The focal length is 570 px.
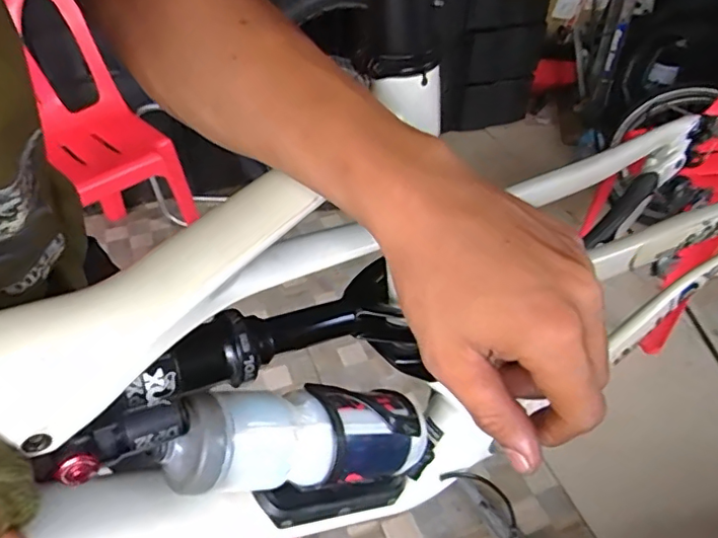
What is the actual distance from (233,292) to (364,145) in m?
0.121

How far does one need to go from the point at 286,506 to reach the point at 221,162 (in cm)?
124.1

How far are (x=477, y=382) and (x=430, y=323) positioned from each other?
0.033 meters

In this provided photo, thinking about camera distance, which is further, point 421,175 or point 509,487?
point 509,487

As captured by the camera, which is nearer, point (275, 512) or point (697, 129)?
point (275, 512)

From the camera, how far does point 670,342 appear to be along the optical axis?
147.6cm

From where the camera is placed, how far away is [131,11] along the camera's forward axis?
0.306m

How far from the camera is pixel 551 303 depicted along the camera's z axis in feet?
0.721

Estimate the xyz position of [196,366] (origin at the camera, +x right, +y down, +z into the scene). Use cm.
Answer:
(-9.5, 5.7, 33.2)

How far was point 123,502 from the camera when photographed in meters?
0.377

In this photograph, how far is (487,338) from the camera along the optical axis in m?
0.230

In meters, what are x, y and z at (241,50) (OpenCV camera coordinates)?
(-0.060, -0.112, 0.292)

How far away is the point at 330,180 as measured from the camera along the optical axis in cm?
26.5

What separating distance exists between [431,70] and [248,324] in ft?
0.604

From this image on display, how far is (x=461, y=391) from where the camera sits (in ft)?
0.817

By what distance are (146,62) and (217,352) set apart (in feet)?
0.553

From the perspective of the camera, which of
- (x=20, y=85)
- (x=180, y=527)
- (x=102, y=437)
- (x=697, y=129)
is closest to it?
(x=20, y=85)

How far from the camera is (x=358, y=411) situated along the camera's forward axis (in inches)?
18.14

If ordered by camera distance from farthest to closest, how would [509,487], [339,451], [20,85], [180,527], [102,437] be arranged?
[509,487] → [339,451] → [180,527] → [102,437] → [20,85]

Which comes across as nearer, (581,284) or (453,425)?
(581,284)

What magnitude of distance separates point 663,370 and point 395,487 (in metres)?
1.169

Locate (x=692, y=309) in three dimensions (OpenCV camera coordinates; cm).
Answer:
(93.6, 11.4, 158.7)

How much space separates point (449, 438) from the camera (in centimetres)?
56.5
